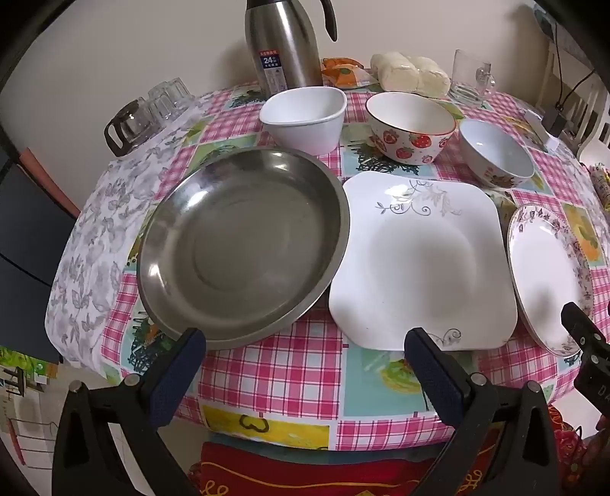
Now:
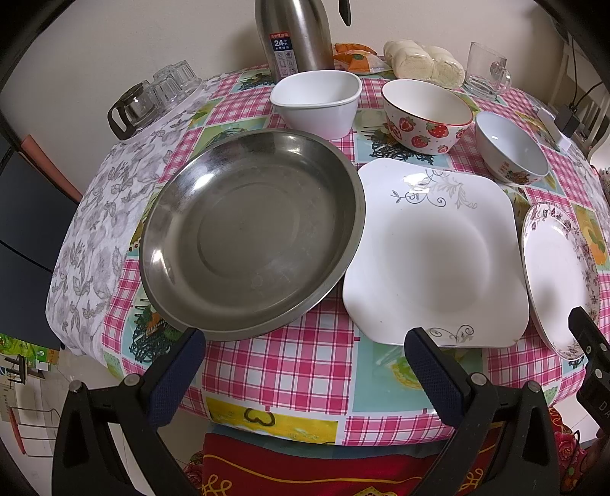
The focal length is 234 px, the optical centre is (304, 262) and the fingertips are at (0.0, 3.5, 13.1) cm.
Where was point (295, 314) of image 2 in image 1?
[285, 323]
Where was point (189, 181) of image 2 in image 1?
[184, 198]
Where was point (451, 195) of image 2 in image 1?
[436, 203]
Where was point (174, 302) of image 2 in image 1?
[170, 313]
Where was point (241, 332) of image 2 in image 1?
[234, 341]
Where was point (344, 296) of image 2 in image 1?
[330, 305]
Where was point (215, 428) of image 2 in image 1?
[212, 437]
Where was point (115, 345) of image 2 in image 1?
[114, 356]
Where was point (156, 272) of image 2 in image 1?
[153, 285]
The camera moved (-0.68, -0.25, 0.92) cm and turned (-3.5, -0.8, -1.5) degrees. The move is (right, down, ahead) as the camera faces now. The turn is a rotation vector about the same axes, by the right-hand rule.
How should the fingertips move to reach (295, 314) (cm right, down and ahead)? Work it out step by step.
In image 1: (285, 323)
Lens distortion: small
With the camera's turn undone = (285, 323) rotated by (3.5, 0.8, 1.5) degrees = (287, 307)
Disparity in x = 287 - 295 = -8 px, too small to triangulate
Depth by eye ≈ 15.6 cm
Right of the camera = (x - centre x) · depth / focal length = (295 - 304) · 15.6 / 234 = -0.6 cm
Down from the camera = (y - centre y) · depth / focal length = (314 - 262) · 15.6 / 234 = 3.5 cm
From the fingertips = (right, down, depth) - fingertips = (-0.6, 3.5, 15.6) - (0.0, 3.5, 13.1) = (-0.6, 0.0, 2.5) cm
Would closing now pinch that exact spot? no
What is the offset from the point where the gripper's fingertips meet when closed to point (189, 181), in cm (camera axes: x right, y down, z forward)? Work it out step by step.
In image 1: (184, 198)
Lens distortion: too large to triangulate
Depth by eye ≈ 24.7 cm
Right of the camera ≈ -13.9 cm
Down from the camera ≈ -9.8 cm
From the fingertips = (right, down, depth) - fingertips = (-13.9, -9.8, 24.7) - (0.0, 3.5, 13.1) = (-13.9, -13.3, 11.6) cm
Would closing now pinch that exact spot? no
